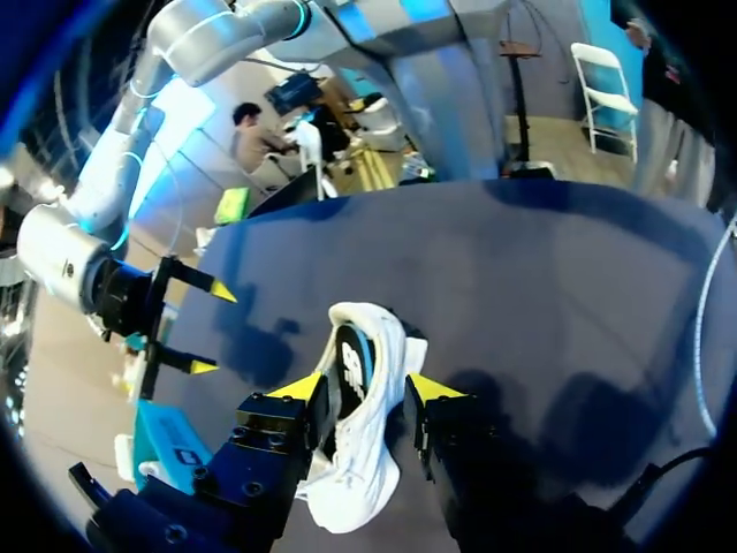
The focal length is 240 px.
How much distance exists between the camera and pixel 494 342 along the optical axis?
251mm

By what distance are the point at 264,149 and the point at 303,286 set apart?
1623mm

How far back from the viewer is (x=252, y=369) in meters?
0.406

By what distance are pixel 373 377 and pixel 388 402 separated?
1.29 inches

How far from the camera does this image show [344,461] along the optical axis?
0.579ft

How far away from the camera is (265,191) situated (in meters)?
1.798

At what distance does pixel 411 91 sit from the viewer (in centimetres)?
48.7

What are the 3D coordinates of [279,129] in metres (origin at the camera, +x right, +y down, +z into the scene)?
(-0.924, -1.617, 2.096)

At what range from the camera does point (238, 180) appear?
173.1cm

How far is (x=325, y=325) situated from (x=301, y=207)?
345mm

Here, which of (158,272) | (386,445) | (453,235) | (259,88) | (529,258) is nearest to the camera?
(158,272)

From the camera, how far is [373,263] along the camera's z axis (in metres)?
0.390

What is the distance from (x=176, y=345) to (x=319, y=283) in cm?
63.6

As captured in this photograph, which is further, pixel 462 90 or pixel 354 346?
pixel 462 90

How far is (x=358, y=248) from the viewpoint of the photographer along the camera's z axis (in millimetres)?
420

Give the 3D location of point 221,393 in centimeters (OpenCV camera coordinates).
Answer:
(-31.1, 23.9, 41.7)

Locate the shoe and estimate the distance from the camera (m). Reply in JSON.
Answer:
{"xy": [363, 416], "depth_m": 0.185}

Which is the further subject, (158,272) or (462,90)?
(462,90)
